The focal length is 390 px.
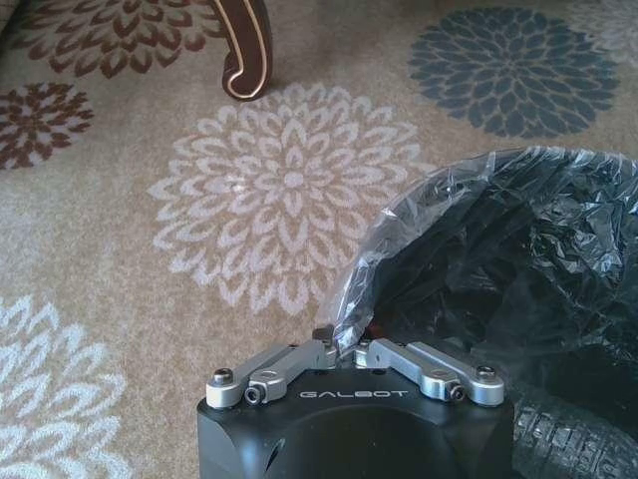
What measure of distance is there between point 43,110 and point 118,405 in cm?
57.5

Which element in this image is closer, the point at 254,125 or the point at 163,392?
the point at 163,392

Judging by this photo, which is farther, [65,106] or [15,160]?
[65,106]

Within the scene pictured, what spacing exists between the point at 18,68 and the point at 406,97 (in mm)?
766

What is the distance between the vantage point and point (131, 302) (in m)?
0.532

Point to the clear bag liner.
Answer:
(439, 214)

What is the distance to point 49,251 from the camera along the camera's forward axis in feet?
1.889

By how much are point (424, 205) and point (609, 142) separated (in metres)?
0.638

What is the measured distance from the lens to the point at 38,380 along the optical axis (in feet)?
1.596

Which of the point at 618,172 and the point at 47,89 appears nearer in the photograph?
the point at 618,172

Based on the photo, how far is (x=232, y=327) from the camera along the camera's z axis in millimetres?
511

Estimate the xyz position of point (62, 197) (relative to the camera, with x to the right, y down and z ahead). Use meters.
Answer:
(-0.413, -0.077, 0.622)

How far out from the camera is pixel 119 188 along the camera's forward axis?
0.627 meters

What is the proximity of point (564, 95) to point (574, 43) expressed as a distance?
0.154m

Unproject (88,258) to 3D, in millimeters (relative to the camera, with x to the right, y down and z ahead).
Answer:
(-338, 20, 567)

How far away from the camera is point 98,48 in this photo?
803 mm

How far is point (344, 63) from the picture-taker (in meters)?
0.753

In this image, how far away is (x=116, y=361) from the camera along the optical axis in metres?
0.495
